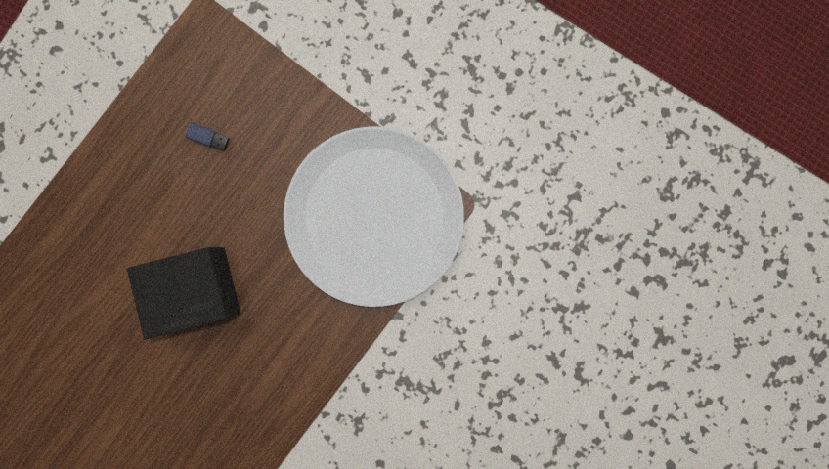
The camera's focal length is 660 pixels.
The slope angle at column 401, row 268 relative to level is 0 deg.
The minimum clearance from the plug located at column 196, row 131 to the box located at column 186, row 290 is 0.08 metres.
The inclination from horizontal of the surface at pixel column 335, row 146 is 30 deg.
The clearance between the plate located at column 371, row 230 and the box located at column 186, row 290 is 0.06 metres.
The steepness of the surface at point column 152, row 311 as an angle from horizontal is 0 deg.
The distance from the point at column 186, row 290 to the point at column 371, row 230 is 0.16 metres.
